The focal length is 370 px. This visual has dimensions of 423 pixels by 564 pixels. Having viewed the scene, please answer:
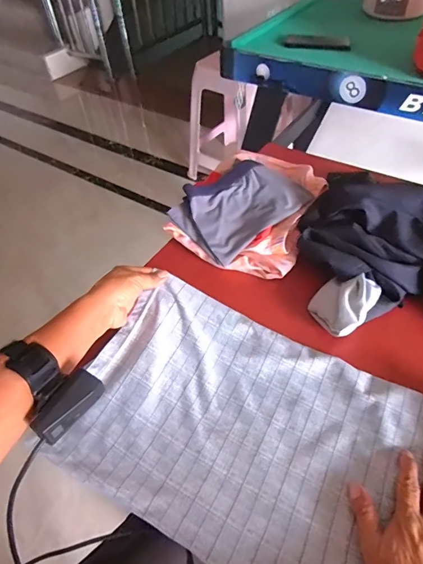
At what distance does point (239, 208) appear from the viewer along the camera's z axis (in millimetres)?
615

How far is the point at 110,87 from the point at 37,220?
141.6 cm

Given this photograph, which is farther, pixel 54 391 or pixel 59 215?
pixel 59 215

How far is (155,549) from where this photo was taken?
0.416 meters

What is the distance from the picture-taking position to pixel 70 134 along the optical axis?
2080 millimetres

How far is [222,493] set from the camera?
1.276 feet

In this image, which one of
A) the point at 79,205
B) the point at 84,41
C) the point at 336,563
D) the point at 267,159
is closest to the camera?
the point at 336,563

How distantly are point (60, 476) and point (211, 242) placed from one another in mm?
747

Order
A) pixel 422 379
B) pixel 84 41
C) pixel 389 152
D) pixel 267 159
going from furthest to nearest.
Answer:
1. pixel 84 41
2. pixel 389 152
3. pixel 267 159
4. pixel 422 379

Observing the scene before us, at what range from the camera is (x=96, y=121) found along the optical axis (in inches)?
99.23

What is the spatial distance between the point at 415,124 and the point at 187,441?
1.483 metres

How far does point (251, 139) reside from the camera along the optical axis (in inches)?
39.85

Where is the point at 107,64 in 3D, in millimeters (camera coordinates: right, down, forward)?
(-660, -1382, 2349)

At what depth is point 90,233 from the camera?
1593 mm

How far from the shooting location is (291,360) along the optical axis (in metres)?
0.469

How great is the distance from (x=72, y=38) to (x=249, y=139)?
79.46 inches

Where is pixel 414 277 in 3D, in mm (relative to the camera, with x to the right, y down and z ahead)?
(279, -7, 509)

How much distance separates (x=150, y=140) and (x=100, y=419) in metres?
2.319

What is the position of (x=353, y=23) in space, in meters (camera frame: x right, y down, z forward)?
(0.407, -0.742, 1.061)

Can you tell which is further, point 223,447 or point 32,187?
point 32,187

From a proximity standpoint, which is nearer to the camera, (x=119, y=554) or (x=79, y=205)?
(x=119, y=554)

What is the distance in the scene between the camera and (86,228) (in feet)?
5.277

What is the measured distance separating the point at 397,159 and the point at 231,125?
724 millimetres
